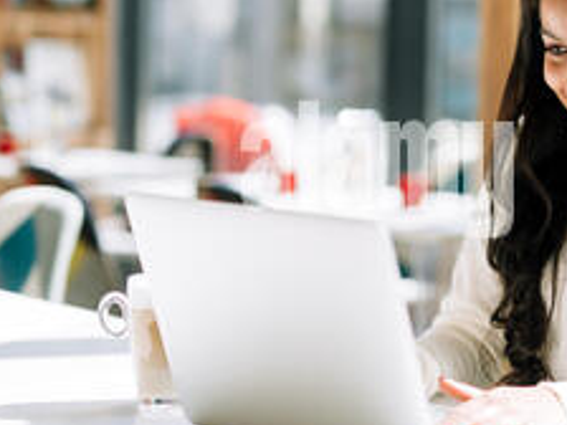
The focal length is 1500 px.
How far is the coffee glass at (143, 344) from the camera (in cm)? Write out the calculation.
Opposite edges: (130, 275), (163, 403)
True size ≈ 13.3 cm
Size in the image = √((163 − 130)² + (403 − 275)²) = 132 px
Distance from the camera = focal length × true size ÷ size in the image = 1500 × 13.3 ÷ 132 = 151.1 cm
